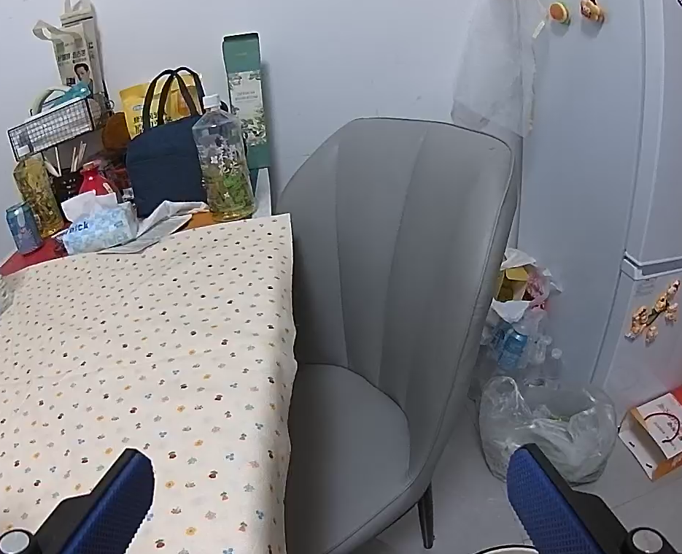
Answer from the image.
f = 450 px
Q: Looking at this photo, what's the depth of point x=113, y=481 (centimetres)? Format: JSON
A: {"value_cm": 8.0}
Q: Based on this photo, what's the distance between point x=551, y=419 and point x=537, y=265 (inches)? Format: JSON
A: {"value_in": 18.8}
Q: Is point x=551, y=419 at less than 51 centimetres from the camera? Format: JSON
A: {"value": false}
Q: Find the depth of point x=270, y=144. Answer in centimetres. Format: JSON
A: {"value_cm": 115.8}
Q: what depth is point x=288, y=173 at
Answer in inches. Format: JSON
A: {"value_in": 47.3}
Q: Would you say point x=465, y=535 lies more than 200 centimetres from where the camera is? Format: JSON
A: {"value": false}
